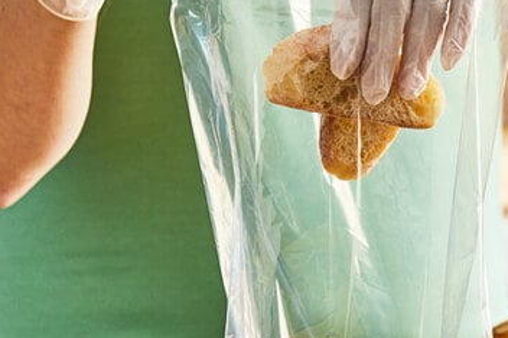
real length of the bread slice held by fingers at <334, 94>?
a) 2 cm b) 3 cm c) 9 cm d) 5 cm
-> c
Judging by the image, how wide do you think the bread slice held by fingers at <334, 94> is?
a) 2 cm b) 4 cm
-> b
